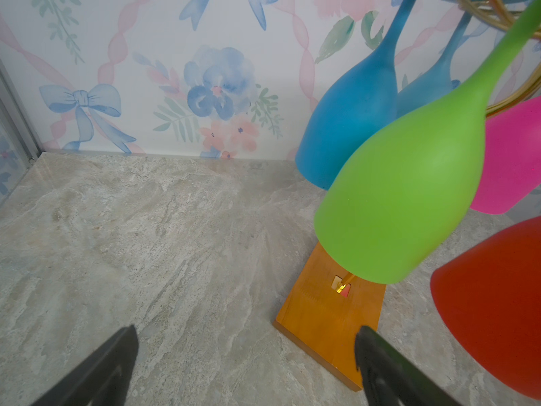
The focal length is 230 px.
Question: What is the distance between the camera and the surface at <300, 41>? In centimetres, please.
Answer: Roughly 47.0 centimetres.

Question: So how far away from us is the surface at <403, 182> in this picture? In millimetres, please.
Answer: Approximately 139 millimetres.

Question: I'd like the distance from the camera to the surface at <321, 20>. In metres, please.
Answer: Around 0.458 metres.

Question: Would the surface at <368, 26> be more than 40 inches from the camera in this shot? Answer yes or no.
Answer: No.

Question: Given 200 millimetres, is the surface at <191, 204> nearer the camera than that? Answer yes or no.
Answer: No.

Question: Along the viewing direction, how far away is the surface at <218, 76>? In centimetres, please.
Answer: 46.6 centimetres or so.

